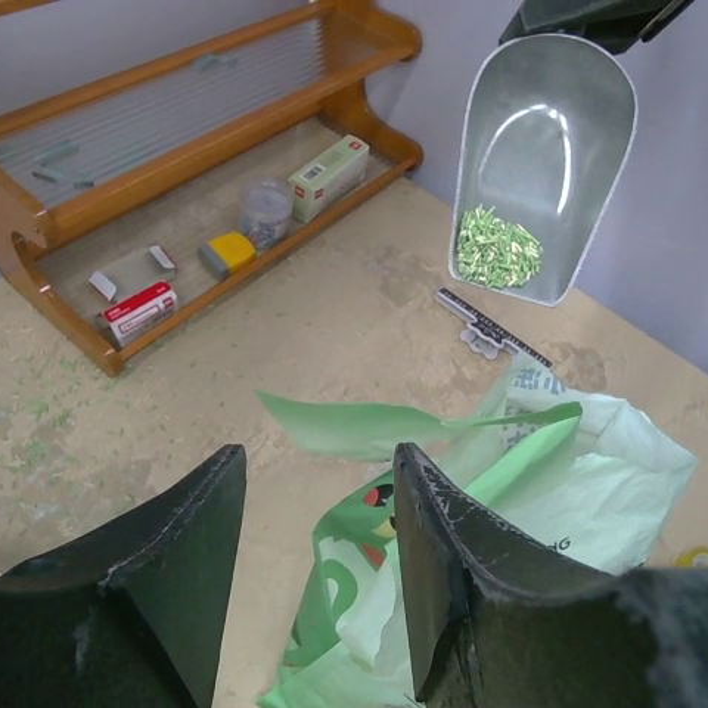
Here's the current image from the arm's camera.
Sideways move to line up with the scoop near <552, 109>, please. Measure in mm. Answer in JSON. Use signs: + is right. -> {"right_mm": 113}
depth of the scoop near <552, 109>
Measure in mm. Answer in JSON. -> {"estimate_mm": 293}
